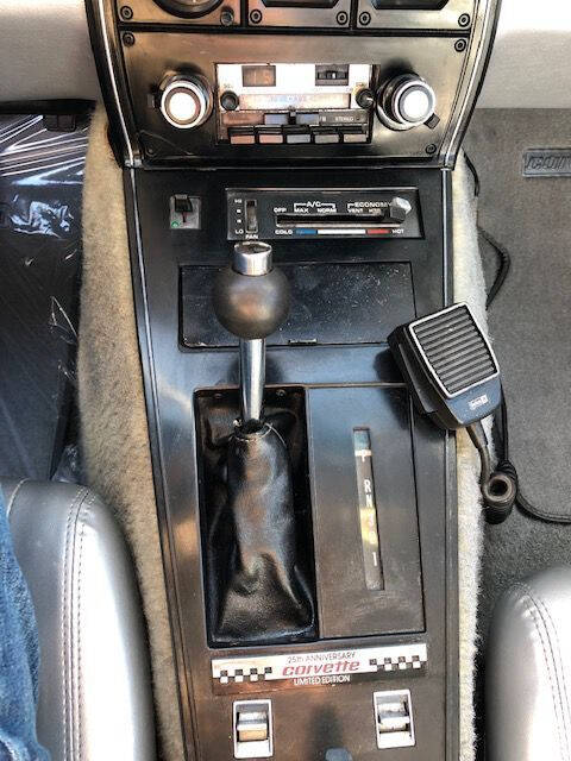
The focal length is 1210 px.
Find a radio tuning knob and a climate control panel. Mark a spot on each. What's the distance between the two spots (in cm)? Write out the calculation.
Radio tuning knob: pixel (406, 102), depth ≈ 73.8 cm
Climate control panel: pixel (324, 214), depth ≈ 78.6 cm
Difference in the image plane ≈ 7.8 cm
Depth difference = 78.6 - 73.8 = 4.8 cm
Straight-line distance = sqrt(difference in the image plane^2 + depth difference^2) = sqrt(7.8^2 + 4.8^2) = 9.2 cm
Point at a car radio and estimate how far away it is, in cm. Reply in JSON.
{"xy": [294, 102], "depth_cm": 75.0}
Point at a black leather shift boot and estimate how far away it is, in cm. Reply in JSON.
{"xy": [256, 543], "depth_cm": 69.8}
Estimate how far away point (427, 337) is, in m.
0.731
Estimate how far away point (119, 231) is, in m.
0.803
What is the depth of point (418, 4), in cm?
72.1
